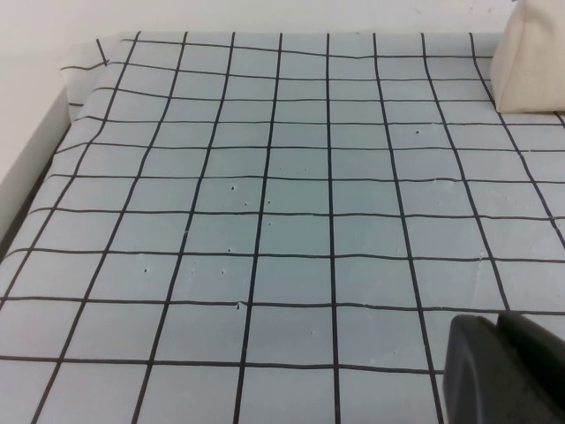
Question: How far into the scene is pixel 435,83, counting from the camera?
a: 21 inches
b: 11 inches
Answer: a

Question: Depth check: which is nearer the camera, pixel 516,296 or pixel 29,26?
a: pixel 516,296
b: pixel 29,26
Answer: a

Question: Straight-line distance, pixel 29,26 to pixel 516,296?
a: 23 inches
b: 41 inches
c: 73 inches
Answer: a

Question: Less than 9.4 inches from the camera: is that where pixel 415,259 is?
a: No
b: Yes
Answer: a

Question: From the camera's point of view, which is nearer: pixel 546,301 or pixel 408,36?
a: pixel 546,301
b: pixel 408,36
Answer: a

